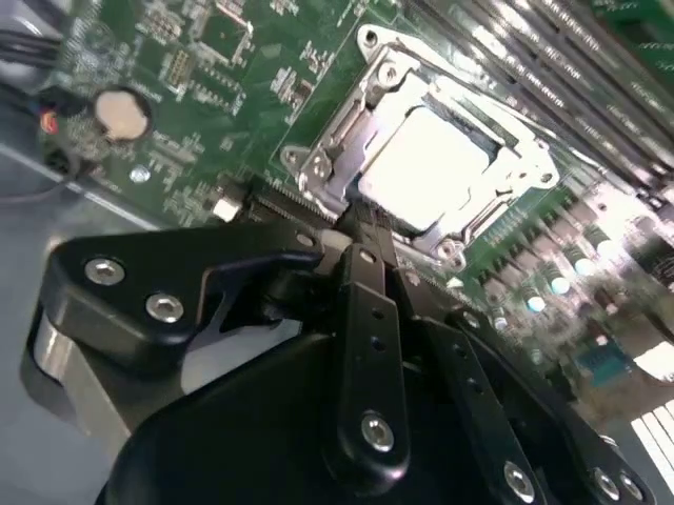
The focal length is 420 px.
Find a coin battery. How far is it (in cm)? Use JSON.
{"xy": [118, 114], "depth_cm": 16.6}
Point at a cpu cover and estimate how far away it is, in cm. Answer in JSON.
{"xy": [506, 153], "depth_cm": 16.6}
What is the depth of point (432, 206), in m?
0.180
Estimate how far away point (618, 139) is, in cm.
16.5
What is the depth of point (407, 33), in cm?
14.9
